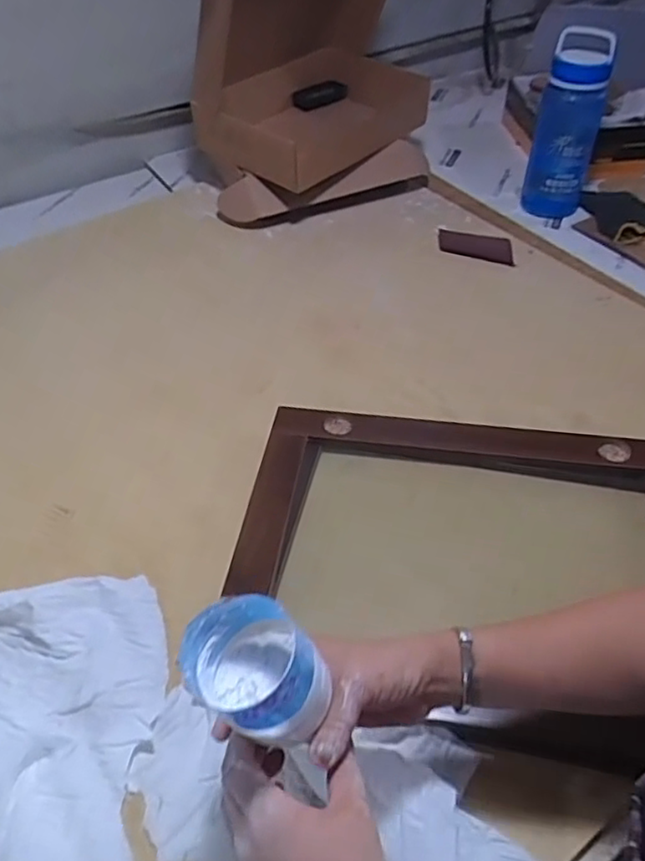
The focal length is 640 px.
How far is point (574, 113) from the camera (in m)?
1.055
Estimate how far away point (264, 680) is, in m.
0.342
